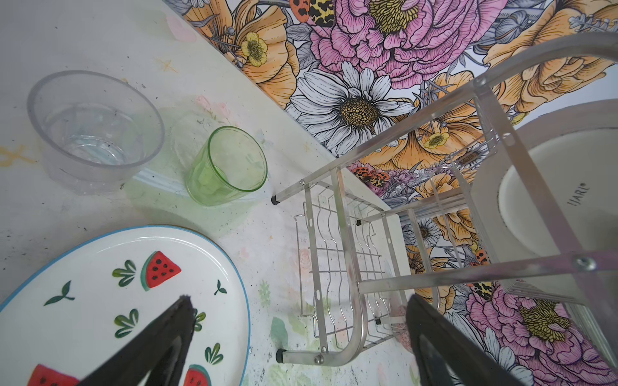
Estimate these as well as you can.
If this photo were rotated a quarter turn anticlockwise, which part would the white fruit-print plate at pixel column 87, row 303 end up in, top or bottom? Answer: Bottom
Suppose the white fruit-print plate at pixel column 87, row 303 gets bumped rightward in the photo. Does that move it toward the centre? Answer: Yes
